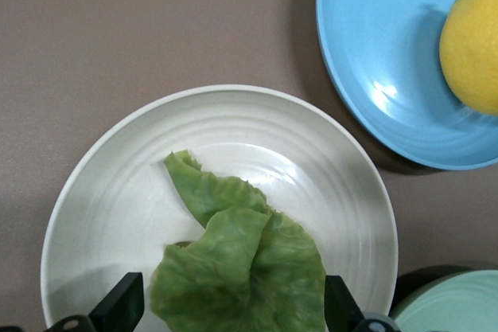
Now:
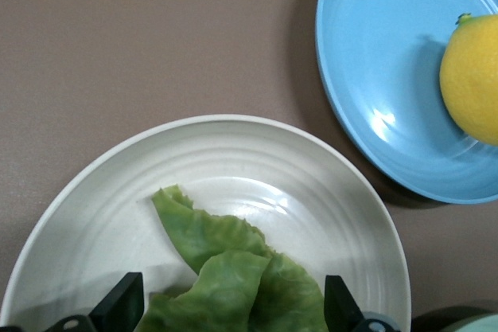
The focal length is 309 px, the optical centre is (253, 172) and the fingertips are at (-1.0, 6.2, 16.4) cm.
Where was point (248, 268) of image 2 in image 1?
[250, 223]
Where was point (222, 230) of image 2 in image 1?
[226, 190]
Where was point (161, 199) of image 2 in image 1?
[172, 162]
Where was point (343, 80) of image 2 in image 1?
[343, 52]
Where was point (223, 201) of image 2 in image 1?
[228, 164]
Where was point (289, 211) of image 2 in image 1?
[289, 175]
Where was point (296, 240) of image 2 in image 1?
[295, 201]
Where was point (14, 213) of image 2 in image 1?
[46, 174]
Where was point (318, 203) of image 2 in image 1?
[317, 169]
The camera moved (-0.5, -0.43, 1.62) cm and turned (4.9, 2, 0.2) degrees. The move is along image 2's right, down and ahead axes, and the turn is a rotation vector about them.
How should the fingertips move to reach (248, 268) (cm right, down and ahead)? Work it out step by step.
In image 1: (250, 223)
Lens distortion: small
Without the rotation = (250, 223) rotated by (-4.9, -2, -0.2) degrees = (239, 251)
Shift in y = 251 - 268 = -17 px
Pixels from centre = 251 - 172 = 79 px
Depth = (focal length * move down - pixels from centre * move ahead) / shift = (309 * (-0.43) - 79 * 1.62) / (-17) = (-132.87 - 127.98) / (-17) = -260.85 / (-17) = 15.3 cm
Right of the camera = (x - centre x) * depth / focal length = (248 - 253) * 15.3 / 309 = -0.2 cm
Down from the camera = (y - centre y) * depth / focal length = (268 - 172) * 15.3 / 309 = 4.8 cm
Offset = (right, down, depth) - fingertips = (-0.2, 4.8, 15.3) - (-1.0, 6.2, 16.4) = (0.8, -1.4, -1.1) cm
Between the fingers? maybe
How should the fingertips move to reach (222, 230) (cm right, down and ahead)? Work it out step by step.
In image 1: (226, 190)
Lens distortion: small
Without the rotation = (226, 190) rotated by (-4.9, -2, -0.2) degrees = (215, 217)
Shift in y = 217 - 230 = -13 px
Pixels from centre = 217 - 172 = 45 px
Depth = (focal length * move down - pixels from centre * move ahead) / shift = (309 * (-0.43) - 45 * 1.62) / (-13) = (-132.87 - 72.9) / (-13) = -205.77 / (-13) = 15.8 cm
Right of the camera = (x - centre x) * depth / focal length = (222 - 253) * 15.8 / 309 = -1.6 cm
Down from the camera = (y - centre y) * depth / focal length = (230 - 172) * 15.8 / 309 = 3.0 cm
Offset = (right, down, depth) - fingertips = (-1.6, 3.0, 15.8) - (-1.0, 6.2, 16.4) = (-0.6, -3.2, -0.6) cm
Between the fingers? no
